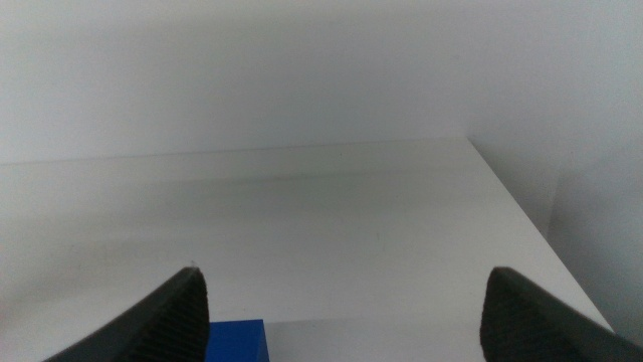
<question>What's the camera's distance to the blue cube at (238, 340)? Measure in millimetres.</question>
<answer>~275 mm</answer>
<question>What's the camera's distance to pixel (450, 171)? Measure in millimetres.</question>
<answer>~553 mm</answer>
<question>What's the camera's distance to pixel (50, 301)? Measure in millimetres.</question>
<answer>~382 mm</answer>
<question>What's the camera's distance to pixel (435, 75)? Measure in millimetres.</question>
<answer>~600 mm</answer>
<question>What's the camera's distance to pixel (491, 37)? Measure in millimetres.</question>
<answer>~578 mm</answer>
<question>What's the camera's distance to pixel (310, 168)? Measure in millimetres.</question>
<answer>~582 mm</answer>
